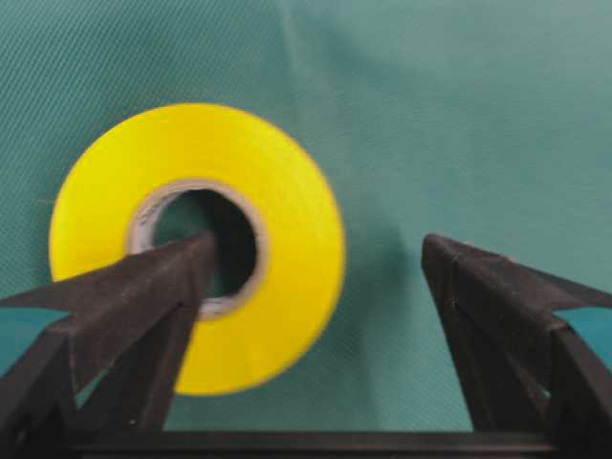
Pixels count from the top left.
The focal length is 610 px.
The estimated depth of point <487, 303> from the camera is 4.6 inches.
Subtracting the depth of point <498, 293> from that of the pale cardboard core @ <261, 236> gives 1.6 inches.
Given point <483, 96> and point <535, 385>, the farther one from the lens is point <483, 96>.
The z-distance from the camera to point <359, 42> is 6.7 inches.
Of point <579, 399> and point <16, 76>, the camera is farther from point <16, 76>.
